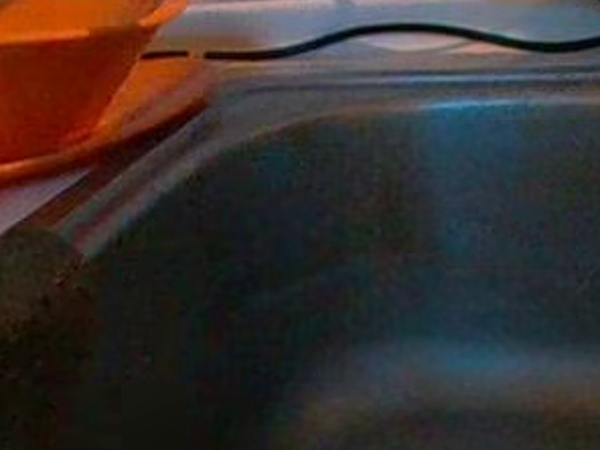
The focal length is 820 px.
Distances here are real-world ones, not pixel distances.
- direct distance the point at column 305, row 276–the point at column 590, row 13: 22 centimeters
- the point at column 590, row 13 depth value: 45 centimeters
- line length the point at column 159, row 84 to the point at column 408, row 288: 17 centimeters
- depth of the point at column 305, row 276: 41 centimeters
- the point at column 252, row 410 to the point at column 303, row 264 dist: 8 centimeters
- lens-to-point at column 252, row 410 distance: 38 centimeters
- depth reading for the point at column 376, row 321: 43 centimeters
